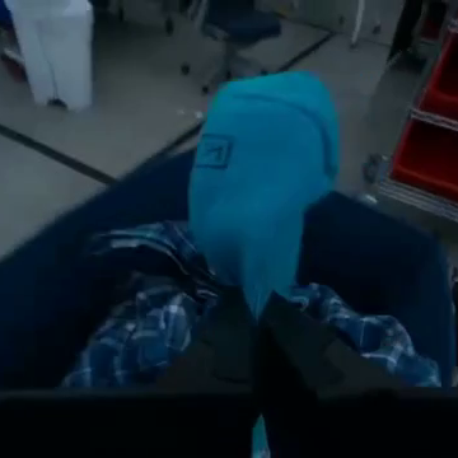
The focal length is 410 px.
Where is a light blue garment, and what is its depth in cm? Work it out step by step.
Location: (266, 159)
Endpoints: (194, 167), (312, 204)
Size in pixels = sqrt((312 - 194)^2 + (204 - 167)^2) = 124 px
True size: about 3.4 cm
Depth = focal length * true size / size in pixels = 410 * 3.4 / 124 = 11.2 cm
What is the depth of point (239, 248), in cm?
10.4
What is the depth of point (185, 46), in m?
3.133
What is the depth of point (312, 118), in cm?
11.0
